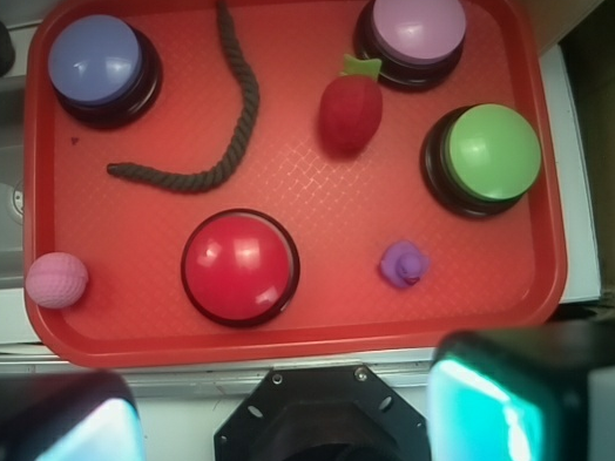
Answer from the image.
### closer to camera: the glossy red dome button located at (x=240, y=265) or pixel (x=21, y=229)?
The glossy red dome button located at (x=240, y=265).

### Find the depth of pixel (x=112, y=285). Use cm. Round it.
Roughly 28 cm.

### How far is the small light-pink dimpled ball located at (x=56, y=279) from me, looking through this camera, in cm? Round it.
Roughly 25 cm.

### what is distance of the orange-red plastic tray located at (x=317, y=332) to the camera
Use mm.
Roughly 275 mm.

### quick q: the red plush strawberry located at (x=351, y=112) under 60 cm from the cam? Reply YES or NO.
YES.

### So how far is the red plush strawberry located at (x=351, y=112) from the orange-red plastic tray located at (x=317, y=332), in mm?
Roughly 155 mm.

